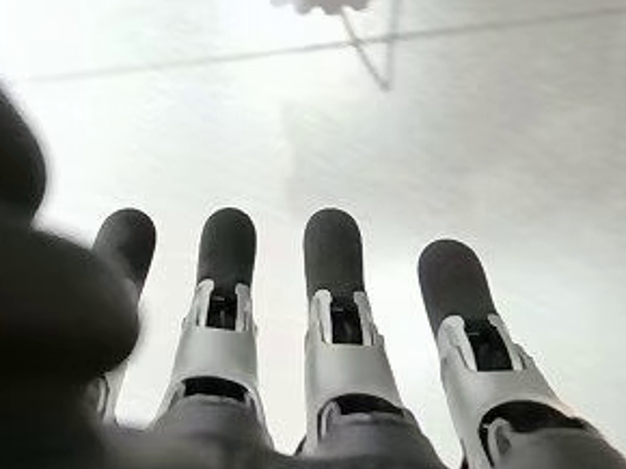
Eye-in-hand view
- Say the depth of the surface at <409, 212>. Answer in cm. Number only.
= 53.0
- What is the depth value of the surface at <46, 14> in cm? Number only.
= 51.9
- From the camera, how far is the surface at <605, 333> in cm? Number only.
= 54.6
